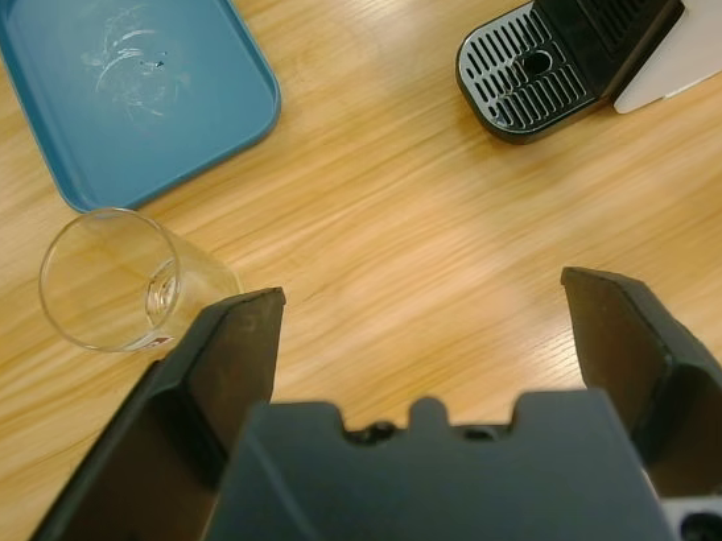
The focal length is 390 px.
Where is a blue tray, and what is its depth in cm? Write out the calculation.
Location: (131, 82)
Edge pixels: (22, 112), (237, 13)
Apparent size = sqrt((237 - 22)^2 + (112 - 13)^2) = 237 px
True size ≈ 17.3 cm
Distance = focal length * true size / apparent size = 390 * 17.3 / 237 = 28.5 cm
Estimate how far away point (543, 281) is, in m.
0.277
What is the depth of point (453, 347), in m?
0.272
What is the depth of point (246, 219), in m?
0.278
